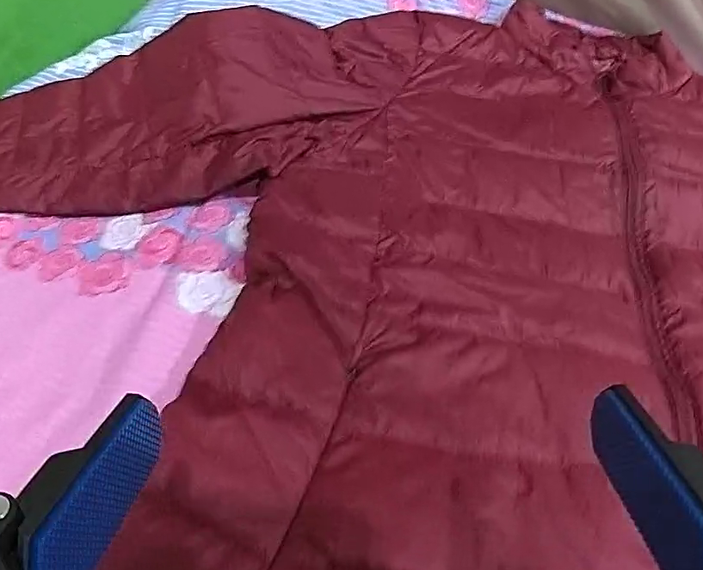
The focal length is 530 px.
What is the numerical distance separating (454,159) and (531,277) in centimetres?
11.5

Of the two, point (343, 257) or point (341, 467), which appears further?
point (343, 257)

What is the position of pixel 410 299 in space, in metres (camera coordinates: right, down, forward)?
(0.030, 0.008, 0.271)

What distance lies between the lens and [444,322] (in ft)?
0.85

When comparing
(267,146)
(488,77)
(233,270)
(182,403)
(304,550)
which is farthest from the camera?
(488,77)

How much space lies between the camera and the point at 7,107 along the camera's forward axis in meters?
0.38

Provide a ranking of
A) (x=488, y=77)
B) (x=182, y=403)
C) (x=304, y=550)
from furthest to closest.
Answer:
(x=488, y=77)
(x=182, y=403)
(x=304, y=550)

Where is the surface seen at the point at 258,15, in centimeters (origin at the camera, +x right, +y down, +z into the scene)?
(-8.1, -22.8, 40.1)

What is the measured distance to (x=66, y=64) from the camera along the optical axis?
405 millimetres

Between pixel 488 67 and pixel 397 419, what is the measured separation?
34.6 centimetres

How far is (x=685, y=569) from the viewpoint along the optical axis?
6.3cm

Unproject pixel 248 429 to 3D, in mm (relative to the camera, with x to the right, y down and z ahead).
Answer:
(-42, 60, 209)

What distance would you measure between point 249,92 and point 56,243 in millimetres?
174

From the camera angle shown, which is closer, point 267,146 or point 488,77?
point 267,146

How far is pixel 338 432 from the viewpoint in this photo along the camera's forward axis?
213mm

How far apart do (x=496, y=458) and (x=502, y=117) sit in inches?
11.23

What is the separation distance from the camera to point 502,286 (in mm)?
281

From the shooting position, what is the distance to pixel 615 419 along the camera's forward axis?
0.10 metres

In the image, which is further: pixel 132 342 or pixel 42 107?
pixel 42 107

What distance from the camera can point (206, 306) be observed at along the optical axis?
272 millimetres

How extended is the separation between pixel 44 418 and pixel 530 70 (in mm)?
456

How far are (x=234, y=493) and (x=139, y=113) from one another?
299 millimetres

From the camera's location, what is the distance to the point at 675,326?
0.26 meters
